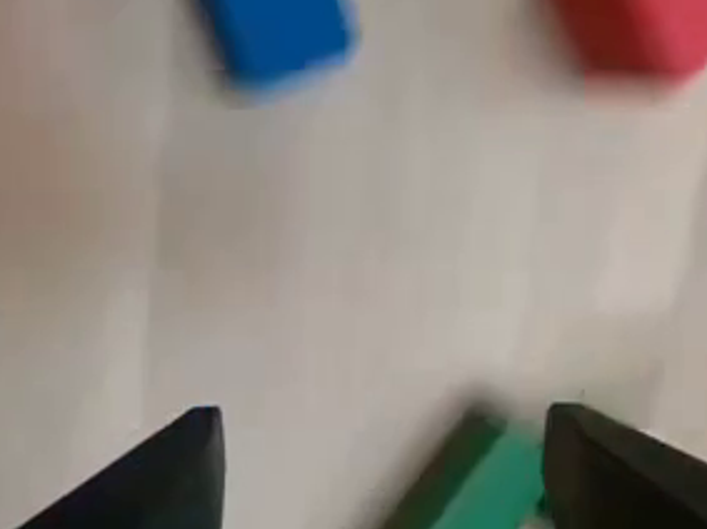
The 3D distance between the spot at (183, 185) and the spot at (108, 128) comes to 1.9 cm.
The range from the camera to the spot at (183, 185) is 16.9 cm.
The distance between the lens and the spot at (208, 76) is 16.6 cm.
The 3D distance between the spot at (393, 108) and the spot at (106, 66) comes to 6.2 cm.
The straight-line distance between the spot at (480, 502) and the spot at (196, 455) is 12.6 cm.
From where the picture was taken, the spot at (393, 108) is about 18.3 cm away.
Along the camera's viewing axis, the spot at (106, 66) is 15.8 cm out.
Measured from the camera, the spot at (196, 455) is 8.7 cm away.
